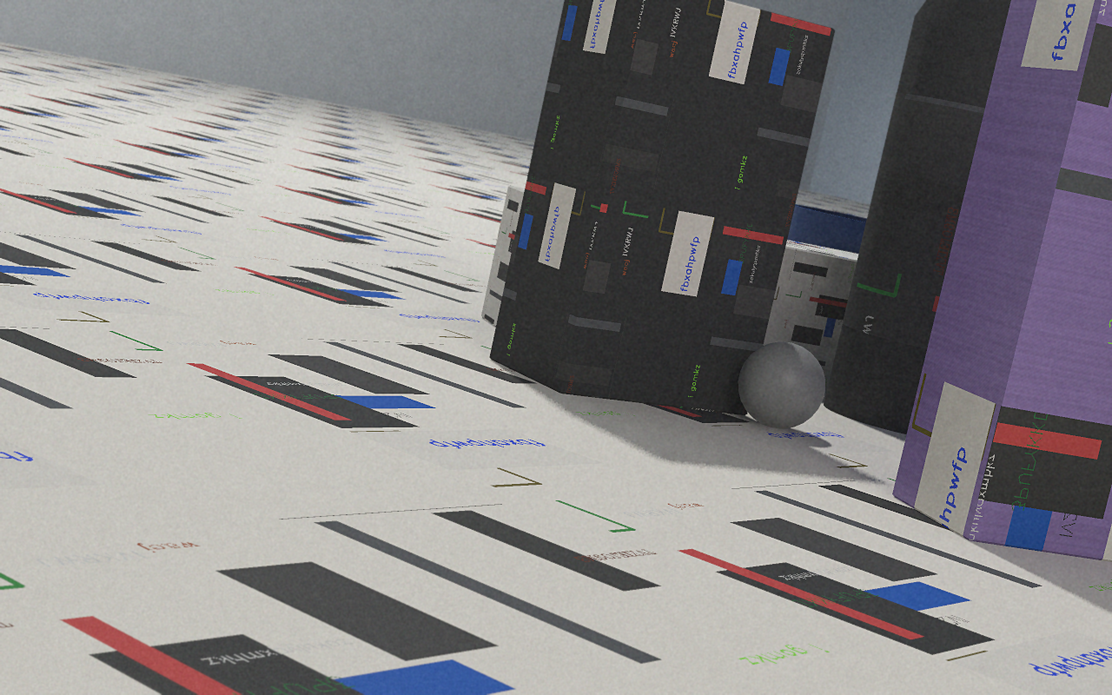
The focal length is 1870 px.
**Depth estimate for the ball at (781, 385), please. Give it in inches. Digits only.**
30.0

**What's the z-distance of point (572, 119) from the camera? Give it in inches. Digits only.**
30.1

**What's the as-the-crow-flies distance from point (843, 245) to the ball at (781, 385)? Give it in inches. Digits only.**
10.0

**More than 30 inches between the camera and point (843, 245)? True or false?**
True

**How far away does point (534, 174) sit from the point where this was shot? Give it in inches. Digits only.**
31.0

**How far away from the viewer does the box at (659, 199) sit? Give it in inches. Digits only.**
29.6

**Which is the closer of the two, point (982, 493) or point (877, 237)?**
point (982, 493)

